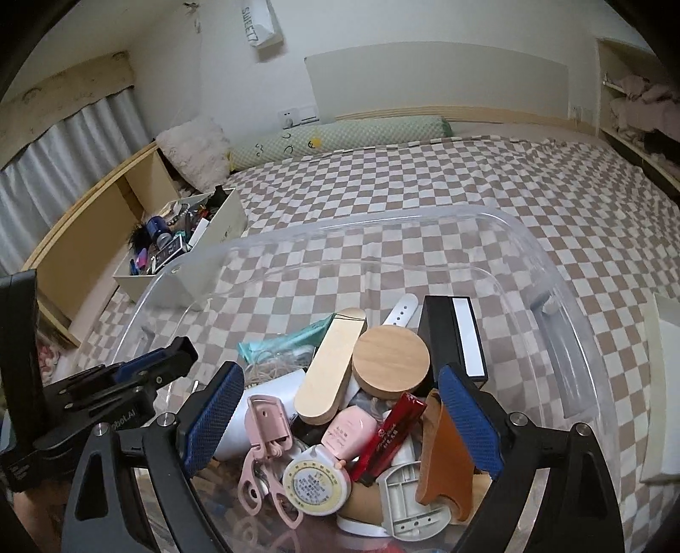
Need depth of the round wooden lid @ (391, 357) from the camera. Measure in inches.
Around 8.1 inches.

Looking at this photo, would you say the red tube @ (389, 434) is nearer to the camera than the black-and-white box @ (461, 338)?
Yes.

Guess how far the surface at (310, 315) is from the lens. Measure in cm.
Around 41.5 centimeters.

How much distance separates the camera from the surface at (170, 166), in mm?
Around 786 millimeters.

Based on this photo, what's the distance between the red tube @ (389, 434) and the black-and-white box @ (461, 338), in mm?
Around 104 millimeters.

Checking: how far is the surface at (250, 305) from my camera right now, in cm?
Around 46.5 centimeters.

